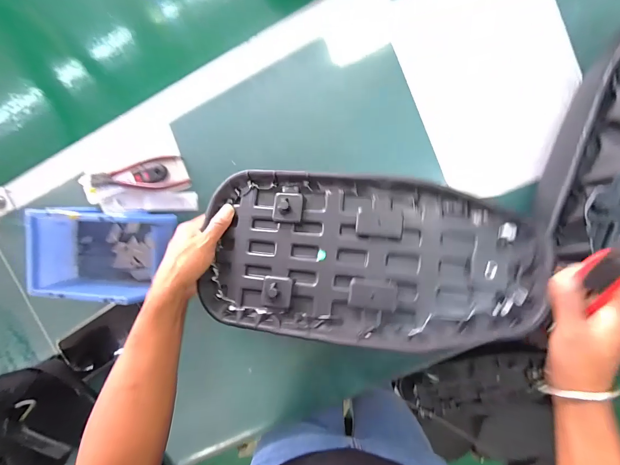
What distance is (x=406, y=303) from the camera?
33.0cm

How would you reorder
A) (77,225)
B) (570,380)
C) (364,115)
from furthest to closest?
(77,225) → (364,115) → (570,380)

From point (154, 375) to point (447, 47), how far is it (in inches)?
22.64

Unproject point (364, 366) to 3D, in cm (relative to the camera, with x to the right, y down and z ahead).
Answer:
(8.5, 21.1, 48.7)

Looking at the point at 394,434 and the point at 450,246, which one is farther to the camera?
the point at 394,434

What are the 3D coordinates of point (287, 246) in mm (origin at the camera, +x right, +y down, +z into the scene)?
(-27, 16, 370)

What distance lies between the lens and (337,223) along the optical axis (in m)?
0.361

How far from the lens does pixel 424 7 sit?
44.2 cm

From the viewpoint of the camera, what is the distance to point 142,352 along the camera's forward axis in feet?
1.045

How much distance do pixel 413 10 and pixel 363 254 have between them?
36.7 centimetres

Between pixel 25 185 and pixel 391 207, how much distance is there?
0.594 meters

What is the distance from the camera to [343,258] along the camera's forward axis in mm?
354

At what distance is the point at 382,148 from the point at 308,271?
21.0 centimetres

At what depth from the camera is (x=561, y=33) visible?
1.346ft

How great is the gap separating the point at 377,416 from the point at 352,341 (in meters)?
0.344

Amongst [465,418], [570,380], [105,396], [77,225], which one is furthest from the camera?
[465,418]

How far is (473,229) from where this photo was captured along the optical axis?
330 mm

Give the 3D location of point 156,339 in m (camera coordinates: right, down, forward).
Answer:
(-0.162, 0.113, 0.328)

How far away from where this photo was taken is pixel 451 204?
33.3 centimetres

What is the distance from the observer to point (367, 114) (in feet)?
1.425

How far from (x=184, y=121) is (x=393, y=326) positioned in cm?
40.1

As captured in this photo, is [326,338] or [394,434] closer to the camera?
[326,338]

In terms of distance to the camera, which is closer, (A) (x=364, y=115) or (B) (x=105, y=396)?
(B) (x=105, y=396)
